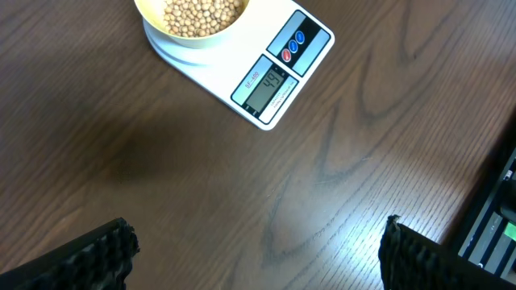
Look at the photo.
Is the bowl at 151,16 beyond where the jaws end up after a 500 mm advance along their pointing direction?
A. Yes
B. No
B.
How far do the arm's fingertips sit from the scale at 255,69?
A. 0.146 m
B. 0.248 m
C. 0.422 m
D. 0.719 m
B.
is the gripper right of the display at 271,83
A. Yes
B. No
B.
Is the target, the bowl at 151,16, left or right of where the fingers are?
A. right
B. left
B.
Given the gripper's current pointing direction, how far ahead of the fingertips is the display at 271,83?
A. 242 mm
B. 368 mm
A.
